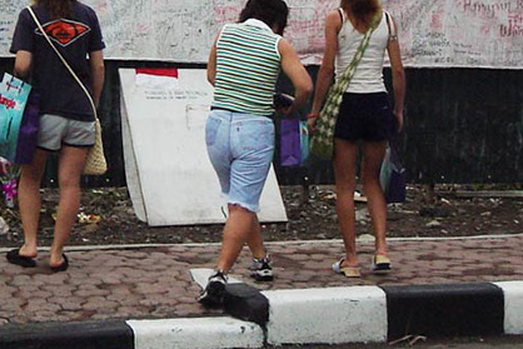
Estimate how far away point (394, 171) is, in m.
7.250
